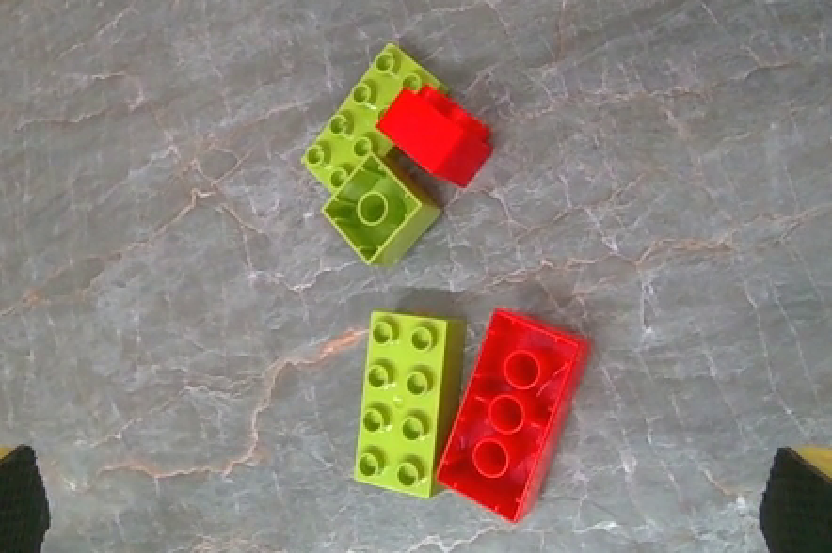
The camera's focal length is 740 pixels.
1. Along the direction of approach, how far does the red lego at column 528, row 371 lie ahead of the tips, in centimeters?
13.5 cm
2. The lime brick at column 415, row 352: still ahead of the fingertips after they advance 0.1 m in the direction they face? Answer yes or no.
yes
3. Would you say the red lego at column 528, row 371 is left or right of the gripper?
right
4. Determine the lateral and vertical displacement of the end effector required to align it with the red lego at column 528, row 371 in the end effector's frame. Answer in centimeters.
4.4 cm right, 9.1 cm down
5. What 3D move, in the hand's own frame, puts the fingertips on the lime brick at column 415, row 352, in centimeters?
0.5 cm right, 9.4 cm down, 15.0 cm forward
